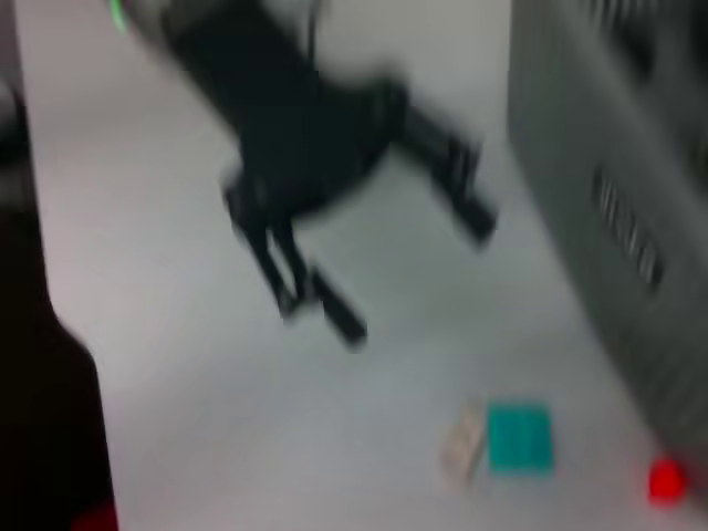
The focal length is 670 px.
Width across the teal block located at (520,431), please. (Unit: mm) Roughly 32mm.
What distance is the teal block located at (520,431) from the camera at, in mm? Roughly 351mm.
